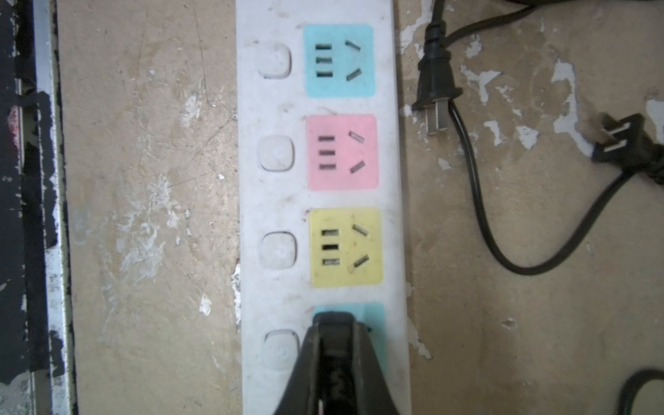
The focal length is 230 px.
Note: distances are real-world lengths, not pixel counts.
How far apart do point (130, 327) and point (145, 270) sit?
0.03 meters

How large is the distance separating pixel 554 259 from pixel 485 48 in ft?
0.44

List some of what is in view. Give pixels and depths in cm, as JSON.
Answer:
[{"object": "yellow socket", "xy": [345, 248], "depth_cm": 10.9}, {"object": "blue socket", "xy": [338, 61], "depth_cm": 11.7}, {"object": "loose plug", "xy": [435, 90], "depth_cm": 12.1}]

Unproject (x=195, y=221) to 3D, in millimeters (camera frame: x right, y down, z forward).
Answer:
(-78, 8, 134)

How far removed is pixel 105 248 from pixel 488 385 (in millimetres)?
237

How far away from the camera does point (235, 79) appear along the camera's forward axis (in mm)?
140

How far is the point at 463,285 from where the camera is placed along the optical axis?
14.3 cm

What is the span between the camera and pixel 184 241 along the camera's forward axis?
13.4cm

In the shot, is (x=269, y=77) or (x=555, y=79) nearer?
(x=269, y=77)

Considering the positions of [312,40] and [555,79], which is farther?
[555,79]

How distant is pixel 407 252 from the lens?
0.14m

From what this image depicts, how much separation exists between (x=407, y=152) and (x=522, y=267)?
0.317 feet

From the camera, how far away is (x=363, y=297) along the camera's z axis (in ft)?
0.35

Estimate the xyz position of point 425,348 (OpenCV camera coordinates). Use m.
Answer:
(0.057, 0.079, 0.140)

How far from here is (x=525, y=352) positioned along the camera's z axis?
14.4 cm

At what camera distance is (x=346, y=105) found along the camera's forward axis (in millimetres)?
115

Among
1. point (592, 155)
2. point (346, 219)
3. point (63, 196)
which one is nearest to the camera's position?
point (346, 219)

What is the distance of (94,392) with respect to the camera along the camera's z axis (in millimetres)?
127
